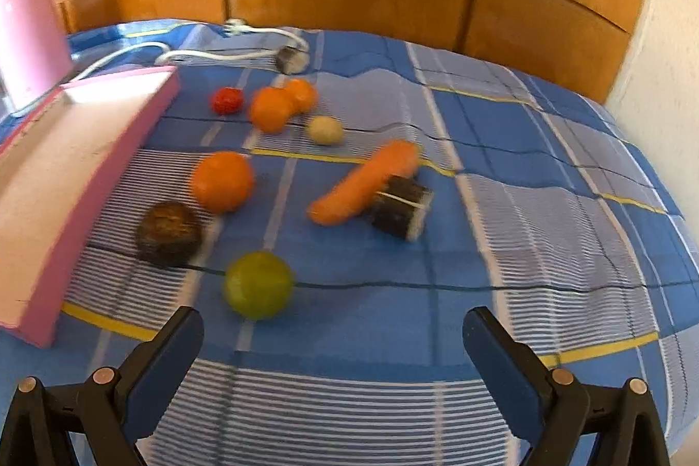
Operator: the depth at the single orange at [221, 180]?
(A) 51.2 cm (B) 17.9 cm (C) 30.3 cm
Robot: B
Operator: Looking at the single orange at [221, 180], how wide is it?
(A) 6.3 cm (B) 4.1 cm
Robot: B
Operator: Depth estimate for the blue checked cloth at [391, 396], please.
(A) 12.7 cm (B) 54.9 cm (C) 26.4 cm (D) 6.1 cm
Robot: A
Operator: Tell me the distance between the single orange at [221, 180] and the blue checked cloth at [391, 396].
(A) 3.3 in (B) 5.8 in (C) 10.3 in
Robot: B
